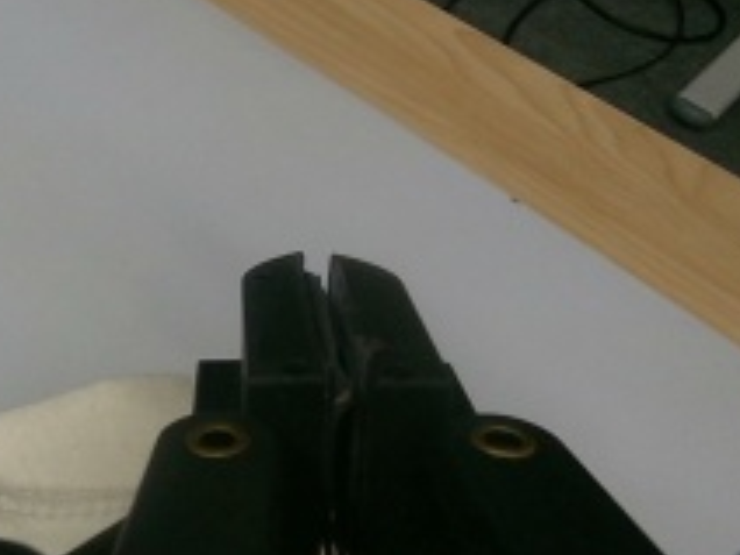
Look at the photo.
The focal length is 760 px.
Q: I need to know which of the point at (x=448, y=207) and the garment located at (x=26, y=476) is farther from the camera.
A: point at (x=448, y=207)
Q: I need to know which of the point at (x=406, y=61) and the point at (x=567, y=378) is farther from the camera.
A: point at (x=406, y=61)
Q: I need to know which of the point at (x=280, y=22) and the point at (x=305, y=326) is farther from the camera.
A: point at (x=280, y=22)
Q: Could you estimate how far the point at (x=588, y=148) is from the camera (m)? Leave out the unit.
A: 0.343
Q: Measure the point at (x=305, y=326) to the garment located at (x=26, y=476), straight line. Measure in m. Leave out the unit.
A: 0.144
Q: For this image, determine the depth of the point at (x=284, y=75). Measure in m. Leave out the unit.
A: 0.308
